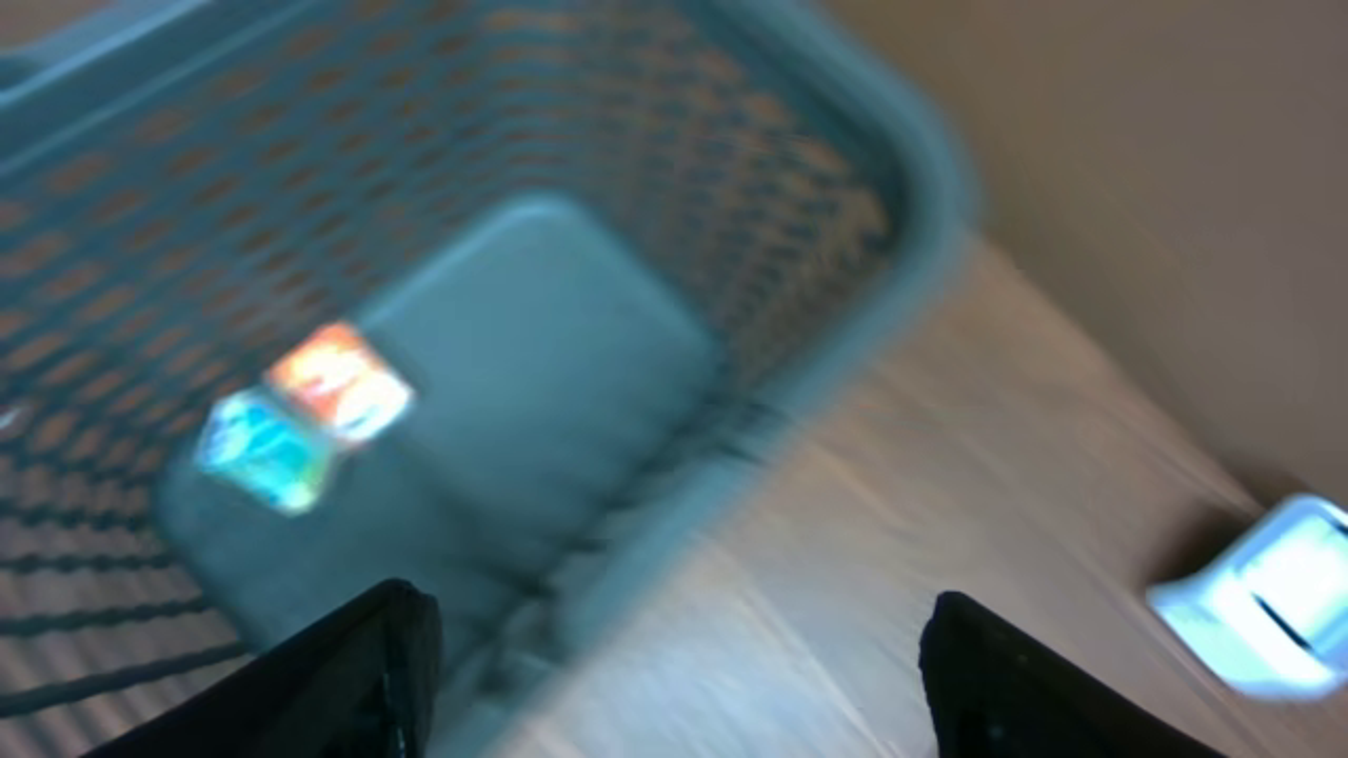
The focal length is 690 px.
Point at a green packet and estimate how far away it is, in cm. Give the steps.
Pixel: (260, 451)
Edges: (246, 491), (286, 415)
Size in the image = √((286 - 246)² + (491 - 415)²) = 86 px
True size ≈ 5.5 cm
Depth = focal length · true size / size in the image = 690 · 5.5 / 86 = 44.1 cm
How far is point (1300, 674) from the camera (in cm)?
47.0
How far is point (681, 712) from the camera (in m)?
0.463
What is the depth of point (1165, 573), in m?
0.546
